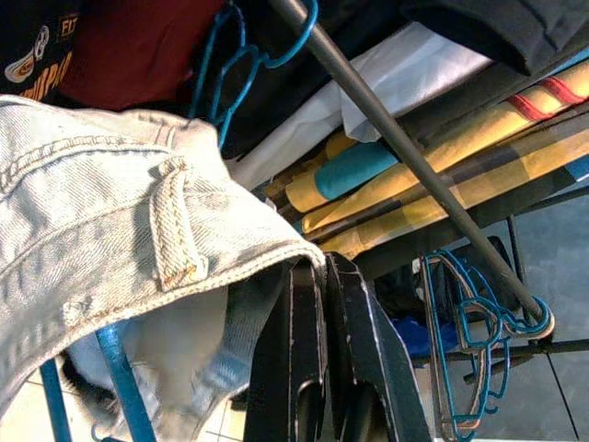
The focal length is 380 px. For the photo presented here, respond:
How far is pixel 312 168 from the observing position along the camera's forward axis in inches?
22.61

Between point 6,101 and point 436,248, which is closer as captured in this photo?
point 6,101

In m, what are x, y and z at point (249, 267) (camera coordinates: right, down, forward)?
(-0.011, 0.011, 0.090)

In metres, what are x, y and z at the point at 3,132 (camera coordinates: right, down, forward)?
(-0.105, -0.032, 0.132)

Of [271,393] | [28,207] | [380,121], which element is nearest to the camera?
[271,393]

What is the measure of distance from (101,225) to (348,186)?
0.44 metres

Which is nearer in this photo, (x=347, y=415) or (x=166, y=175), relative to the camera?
(x=347, y=415)

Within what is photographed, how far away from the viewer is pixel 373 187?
0.52 m

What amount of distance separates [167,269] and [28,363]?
0.04 m

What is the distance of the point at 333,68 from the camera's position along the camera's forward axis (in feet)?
0.92

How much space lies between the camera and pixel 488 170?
0.45m

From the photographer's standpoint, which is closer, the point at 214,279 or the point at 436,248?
the point at 214,279

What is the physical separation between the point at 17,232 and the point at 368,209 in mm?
461

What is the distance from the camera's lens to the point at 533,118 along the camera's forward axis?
1.343 feet

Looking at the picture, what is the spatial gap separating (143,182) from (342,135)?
1.459ft

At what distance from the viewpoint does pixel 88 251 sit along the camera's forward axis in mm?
107

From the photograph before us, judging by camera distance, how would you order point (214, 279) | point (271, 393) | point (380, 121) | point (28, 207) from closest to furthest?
point (271, 393) → point (214, 279) → point (28, 207) → point (380, 121)

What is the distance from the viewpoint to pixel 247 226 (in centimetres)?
10.5

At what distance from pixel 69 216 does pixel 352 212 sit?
0.45 m

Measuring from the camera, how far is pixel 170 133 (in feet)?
0.66

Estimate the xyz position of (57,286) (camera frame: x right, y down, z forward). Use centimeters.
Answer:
(-7.0, 1.9, 10.9)

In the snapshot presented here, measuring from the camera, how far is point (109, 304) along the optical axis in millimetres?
92

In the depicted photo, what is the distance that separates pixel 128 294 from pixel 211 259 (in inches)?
0.86
